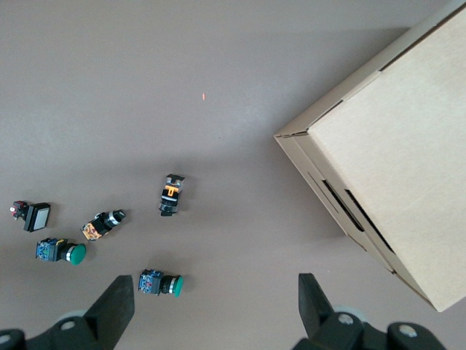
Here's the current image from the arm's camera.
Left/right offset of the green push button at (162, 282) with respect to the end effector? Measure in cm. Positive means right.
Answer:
-12.5
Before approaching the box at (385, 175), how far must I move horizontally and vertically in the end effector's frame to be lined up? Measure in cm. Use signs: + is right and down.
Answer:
+16.2, -4.7
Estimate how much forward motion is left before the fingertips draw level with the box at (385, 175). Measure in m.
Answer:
0.119
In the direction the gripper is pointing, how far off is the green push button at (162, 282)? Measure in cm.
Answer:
35.4
